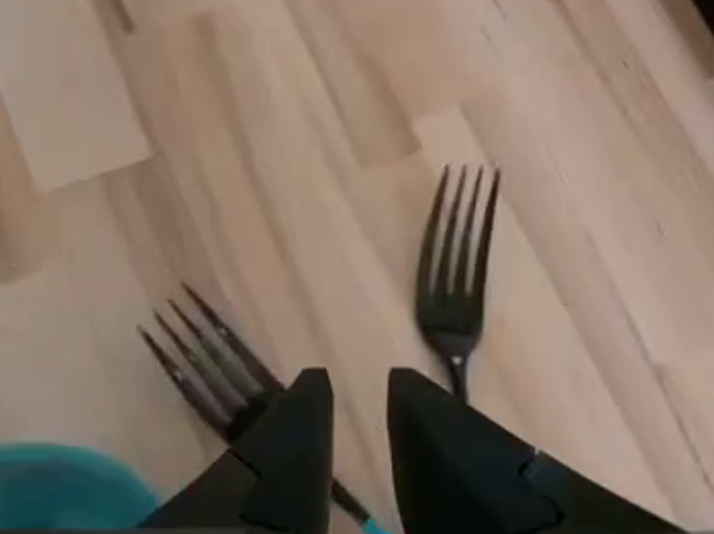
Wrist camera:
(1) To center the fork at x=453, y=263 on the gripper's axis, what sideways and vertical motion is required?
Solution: Shift 4.4 centimetres to the right and 2.5 centimetres down.
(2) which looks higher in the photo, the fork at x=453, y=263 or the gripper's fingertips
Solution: The fork at x=453, y=263 is higher in the photo.
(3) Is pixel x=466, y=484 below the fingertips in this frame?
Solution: Yes.
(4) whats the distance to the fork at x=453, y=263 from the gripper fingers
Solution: Around 14.4 centimetres to the fork at x=453, y=263.
